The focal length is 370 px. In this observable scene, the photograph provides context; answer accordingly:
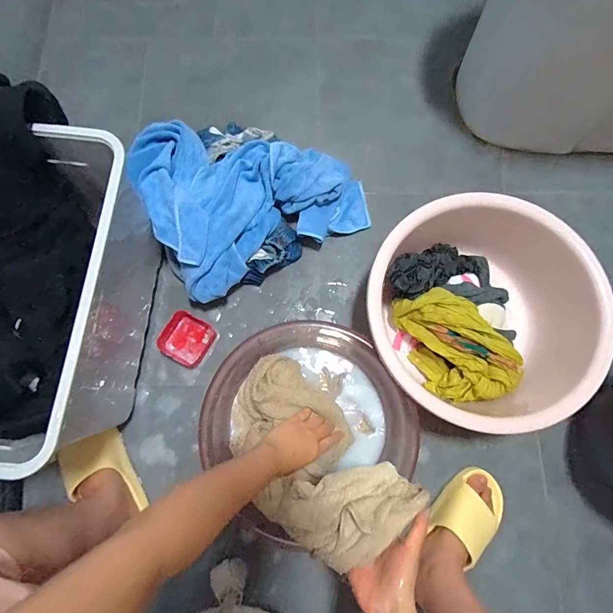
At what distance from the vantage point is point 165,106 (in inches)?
32.97

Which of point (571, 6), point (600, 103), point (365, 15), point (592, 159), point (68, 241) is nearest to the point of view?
point (68, 241)

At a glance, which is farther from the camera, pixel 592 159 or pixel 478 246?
pixel 592 159

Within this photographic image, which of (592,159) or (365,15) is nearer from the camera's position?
(592,159)

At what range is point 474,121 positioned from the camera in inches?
31.92

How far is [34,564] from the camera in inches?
14.19

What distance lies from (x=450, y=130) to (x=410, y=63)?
0.199 meters

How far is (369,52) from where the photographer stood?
0.889 metres

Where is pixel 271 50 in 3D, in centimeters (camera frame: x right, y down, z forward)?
(-8.2, -60.4, 88.3)

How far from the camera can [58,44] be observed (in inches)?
31.41

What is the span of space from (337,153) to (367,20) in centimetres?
39.1

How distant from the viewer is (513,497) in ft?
2.190

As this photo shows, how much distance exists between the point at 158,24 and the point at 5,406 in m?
0.881

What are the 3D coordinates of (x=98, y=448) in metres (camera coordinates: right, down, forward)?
(-0.352, 0.241, 0.628)

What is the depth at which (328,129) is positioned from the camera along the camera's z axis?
83.1cm

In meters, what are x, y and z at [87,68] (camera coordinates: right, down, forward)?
(-0.475, -0.514, 0.808)

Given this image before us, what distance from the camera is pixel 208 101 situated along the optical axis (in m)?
0.852

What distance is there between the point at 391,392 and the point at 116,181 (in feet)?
1.678

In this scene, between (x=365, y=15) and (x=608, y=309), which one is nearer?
(x=608, y=309)

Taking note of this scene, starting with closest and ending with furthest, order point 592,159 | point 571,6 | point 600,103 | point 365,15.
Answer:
point 571,6
point 600,103
point 592,159
point 365,15

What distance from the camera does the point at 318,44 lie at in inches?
35.14

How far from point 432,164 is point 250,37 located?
529 mm

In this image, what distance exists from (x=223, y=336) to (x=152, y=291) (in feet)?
0.544
